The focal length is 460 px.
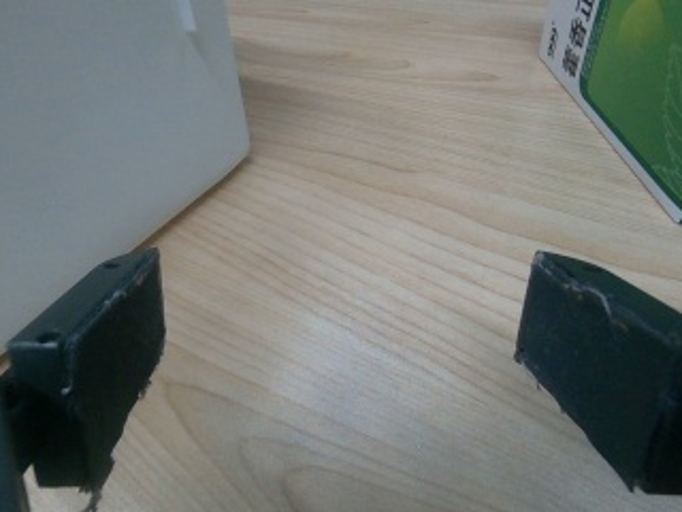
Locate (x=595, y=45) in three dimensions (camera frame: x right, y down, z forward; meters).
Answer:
(0.107, -0.089, 0.207)

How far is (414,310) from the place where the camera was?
0.150 m

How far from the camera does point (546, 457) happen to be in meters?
0.117

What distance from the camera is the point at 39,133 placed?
0.121 m

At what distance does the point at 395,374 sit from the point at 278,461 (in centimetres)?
4.0

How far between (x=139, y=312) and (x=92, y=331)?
0.61 inches

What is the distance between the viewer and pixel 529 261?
16.1 cm

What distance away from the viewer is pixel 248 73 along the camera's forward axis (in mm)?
281

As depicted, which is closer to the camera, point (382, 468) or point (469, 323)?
point (382, 468)

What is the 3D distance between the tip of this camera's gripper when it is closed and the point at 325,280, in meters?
0.048

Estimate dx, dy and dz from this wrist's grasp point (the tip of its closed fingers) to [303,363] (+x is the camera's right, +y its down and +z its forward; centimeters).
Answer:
(-0.9, 2.4, 2.5)

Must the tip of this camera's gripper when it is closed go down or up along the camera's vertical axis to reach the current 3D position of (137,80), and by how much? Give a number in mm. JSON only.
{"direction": "up", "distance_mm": 65}

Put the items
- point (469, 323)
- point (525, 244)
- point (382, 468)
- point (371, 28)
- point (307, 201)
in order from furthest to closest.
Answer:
point (371, 28) > point (307, 201) > point (525, 244) > point (469, 323) > point (382, 468)

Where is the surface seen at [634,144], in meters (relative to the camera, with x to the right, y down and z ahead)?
(0.111, -0.043, 0.188)

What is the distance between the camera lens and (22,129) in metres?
0.117

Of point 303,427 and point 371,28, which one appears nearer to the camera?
point 303,427

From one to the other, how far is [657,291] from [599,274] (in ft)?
0.272

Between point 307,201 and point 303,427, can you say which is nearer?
point 303,427

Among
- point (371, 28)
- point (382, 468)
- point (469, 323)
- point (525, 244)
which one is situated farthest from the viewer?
point (371, 28)

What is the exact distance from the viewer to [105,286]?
7.4 cm

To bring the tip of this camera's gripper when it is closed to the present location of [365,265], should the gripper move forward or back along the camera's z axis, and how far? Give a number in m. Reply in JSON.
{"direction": "forward", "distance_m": 0.051}

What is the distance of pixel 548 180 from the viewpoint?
0.191m

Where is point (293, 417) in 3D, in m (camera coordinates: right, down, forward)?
(-0.013, 0.044, 0.126)

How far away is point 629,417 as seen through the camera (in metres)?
0.073

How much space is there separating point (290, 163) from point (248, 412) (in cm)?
12.0

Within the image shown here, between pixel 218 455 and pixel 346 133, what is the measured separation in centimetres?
15.7

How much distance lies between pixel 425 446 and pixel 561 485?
3.1 centimetres
